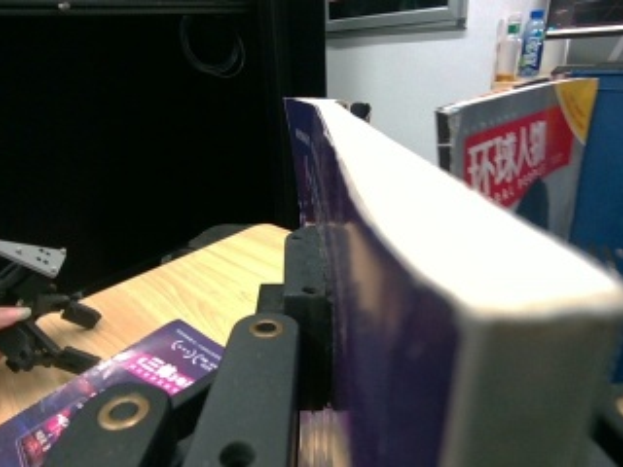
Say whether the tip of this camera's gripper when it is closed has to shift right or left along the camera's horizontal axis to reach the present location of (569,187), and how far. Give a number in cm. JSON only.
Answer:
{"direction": "right", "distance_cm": 20.3}

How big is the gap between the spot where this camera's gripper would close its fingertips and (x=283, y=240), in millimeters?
607

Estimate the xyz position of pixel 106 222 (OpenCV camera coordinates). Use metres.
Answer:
(-0.741, -0.039, 1.501)

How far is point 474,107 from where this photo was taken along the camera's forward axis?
0.205m

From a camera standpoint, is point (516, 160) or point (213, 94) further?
point (213, 94)

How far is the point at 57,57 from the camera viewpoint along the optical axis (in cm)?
121.1

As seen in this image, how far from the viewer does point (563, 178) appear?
13.23 inches

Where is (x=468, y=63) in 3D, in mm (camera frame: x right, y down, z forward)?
(528, -574, 1430)

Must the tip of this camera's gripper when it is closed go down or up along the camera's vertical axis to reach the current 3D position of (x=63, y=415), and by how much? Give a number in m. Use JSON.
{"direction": "down", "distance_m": 0.151}

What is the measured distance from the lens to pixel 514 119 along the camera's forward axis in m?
0.248

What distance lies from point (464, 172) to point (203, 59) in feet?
5.156

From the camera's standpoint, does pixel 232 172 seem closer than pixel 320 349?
No

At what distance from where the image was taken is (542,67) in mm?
1526

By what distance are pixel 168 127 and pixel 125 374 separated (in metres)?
1.324

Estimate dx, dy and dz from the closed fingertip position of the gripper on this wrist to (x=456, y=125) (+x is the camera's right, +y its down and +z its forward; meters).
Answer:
(0.060, -0.058, 0.081)

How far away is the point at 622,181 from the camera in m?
0.329

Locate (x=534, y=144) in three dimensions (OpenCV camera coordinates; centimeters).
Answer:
(14.5, -5.8, 27.7)

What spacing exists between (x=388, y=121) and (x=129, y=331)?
142.2cm

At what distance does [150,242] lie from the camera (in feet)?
5.501

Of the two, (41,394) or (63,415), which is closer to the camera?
(63,415)

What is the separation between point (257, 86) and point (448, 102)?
0.748 metres

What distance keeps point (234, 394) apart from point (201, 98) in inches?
66.79

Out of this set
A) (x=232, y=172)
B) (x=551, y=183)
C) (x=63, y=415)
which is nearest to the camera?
(x=551, y=183)

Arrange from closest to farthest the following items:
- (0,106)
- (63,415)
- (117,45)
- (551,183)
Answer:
1. (551,183)
2. (63,415)
3. (0,106)
4. (117,45)

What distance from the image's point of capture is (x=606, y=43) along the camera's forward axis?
167.3cm

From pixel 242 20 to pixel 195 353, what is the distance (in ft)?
4.943

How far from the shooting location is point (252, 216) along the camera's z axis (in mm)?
1975
